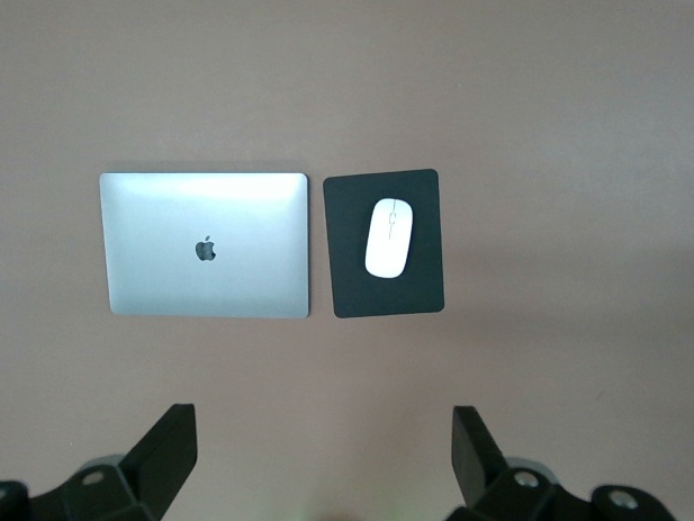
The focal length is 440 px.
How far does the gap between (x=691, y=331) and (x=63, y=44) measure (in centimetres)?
99.5

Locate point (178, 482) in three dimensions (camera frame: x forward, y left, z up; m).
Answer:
(0.134, 0.052, -0.069)

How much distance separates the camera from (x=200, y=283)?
2.132 ft

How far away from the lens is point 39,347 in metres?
0.685

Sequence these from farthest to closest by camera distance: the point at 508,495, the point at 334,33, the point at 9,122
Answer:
the point at 9,122, the point at 334,33, the point at 508,495

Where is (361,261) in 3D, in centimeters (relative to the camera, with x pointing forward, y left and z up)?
(64.0, -2.1, -0.2)

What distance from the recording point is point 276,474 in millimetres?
700

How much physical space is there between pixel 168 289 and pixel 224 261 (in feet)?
0.326

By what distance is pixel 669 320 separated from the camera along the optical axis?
63.3cm

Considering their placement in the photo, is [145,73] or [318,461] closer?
[145,73]

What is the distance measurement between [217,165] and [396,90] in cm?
27.4

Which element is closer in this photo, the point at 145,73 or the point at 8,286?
the point at 145,73

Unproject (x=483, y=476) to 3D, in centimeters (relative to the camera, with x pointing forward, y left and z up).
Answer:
(11.5, -3.6, -5.8)

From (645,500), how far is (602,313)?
62.7 centimetres

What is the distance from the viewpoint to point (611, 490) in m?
0.099

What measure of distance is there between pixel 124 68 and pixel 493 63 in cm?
51.3

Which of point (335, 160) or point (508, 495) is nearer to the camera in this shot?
point (508, 495)

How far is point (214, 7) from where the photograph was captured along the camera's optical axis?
595mm

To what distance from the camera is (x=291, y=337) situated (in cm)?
66.3

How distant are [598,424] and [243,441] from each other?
1.828ft

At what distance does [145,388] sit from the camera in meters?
0.687

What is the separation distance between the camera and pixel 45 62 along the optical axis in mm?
617

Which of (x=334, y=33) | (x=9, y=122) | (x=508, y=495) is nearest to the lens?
(x=508, y=495)
